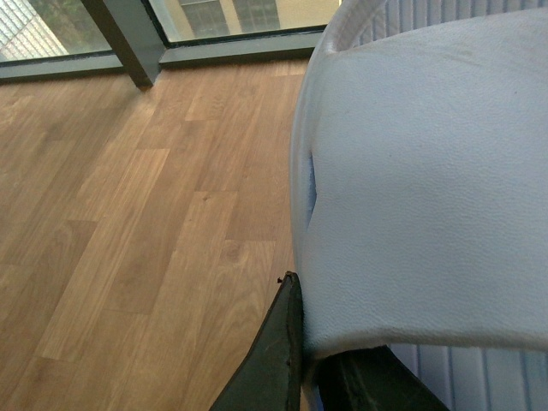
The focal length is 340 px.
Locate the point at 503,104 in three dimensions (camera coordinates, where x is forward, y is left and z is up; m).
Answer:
(0.077, -0.052, 0.024)

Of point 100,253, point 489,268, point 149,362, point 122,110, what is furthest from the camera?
point 122,110

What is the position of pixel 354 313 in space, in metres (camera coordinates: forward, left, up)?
(0.066, -0.016, -0.020)

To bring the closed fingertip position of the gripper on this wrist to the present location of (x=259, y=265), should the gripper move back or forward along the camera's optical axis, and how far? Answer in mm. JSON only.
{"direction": "forward", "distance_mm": 552}

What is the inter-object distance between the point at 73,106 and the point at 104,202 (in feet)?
1.676

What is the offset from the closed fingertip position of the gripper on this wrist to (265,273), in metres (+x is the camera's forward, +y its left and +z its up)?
(0.538, 0.025, -0.098)

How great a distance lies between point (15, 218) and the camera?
2.945 ft

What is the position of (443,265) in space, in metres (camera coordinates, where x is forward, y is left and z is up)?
(0.063, -0.032, -0.010)

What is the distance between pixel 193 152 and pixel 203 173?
8.3cm

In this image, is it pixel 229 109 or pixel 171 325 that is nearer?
pixel 171 325

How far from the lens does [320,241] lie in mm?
79

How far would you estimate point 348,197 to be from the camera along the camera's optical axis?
0.078 metres

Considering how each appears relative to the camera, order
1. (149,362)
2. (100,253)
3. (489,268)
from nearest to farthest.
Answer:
(489,268)
(149,362)
(100,253)

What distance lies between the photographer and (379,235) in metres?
0.070

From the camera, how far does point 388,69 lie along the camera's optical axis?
0.098m

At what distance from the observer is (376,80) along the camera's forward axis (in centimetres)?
9.7

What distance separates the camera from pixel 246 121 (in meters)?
0.903

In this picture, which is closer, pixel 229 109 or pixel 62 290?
pixel 62 290

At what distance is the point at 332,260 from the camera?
7.4cm

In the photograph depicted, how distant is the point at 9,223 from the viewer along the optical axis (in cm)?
89.4

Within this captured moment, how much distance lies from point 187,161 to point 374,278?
84.9cm

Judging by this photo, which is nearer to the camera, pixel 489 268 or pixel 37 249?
pixel 489 268

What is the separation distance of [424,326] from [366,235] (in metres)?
0.020

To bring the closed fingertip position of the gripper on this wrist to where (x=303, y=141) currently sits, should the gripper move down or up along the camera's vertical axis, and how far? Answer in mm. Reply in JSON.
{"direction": "up", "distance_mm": 42}

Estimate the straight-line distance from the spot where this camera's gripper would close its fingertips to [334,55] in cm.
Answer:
7.8

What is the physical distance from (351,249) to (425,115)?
0.122 ft

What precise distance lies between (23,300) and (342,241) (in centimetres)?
89.5
